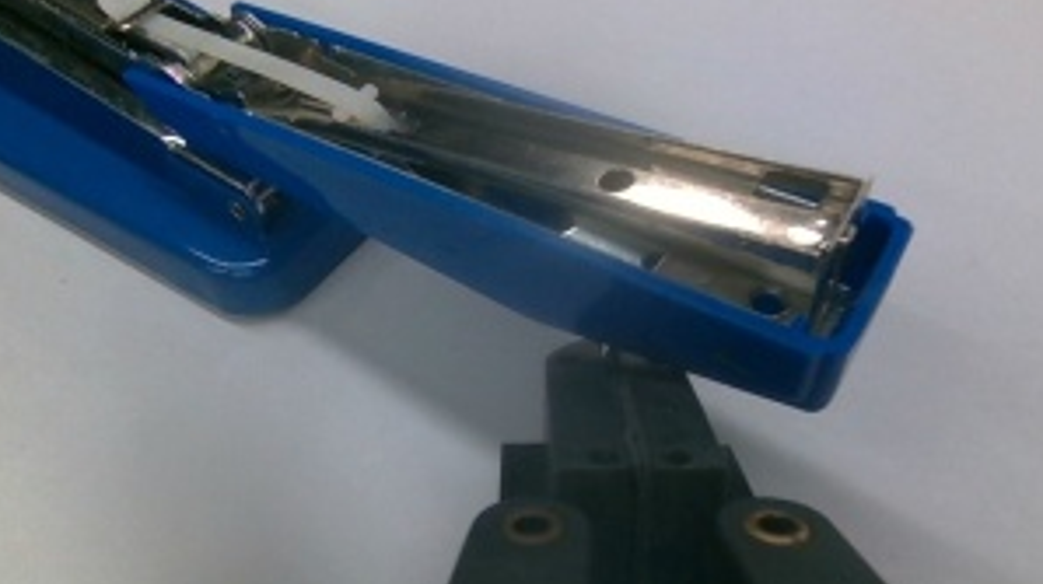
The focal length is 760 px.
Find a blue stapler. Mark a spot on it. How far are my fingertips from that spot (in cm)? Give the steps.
Where the fingertips would meet: at (597, 414), depth: about 11.2 cm
Blue stapler: at (236, 138), depth: about 11.5 cm
Forward = object depth - fingertip depth = 11.5 - 11.2 = 0.3 cm
Right of the fingertips: about -5.5 cm
Down from the fingertips: about -4.2 cm
Straight-line distance = sqrt(forward^2 + right^2 + down^2) = sqrt(0.3^2 + (-5.5)^2 + (-4.2)^2) = 6.9 cm
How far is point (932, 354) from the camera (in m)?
0.134
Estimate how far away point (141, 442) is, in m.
0.118
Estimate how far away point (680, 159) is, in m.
0.083
